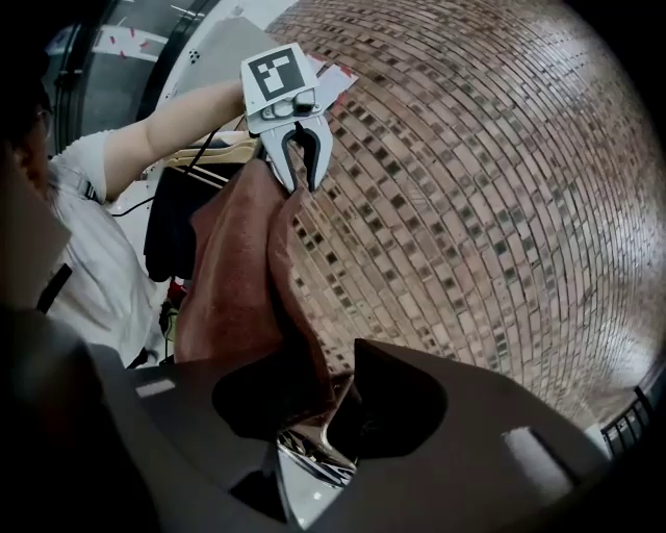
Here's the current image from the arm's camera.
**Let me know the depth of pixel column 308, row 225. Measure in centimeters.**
Around 74.5 centimeters.

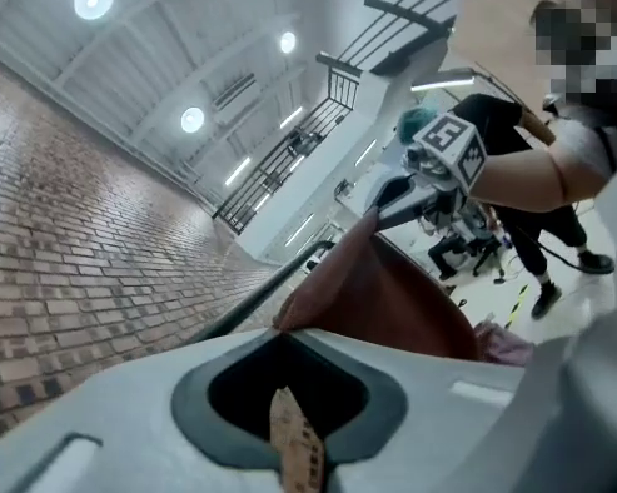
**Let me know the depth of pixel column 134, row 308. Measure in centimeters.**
Around 59.1 centimeters.

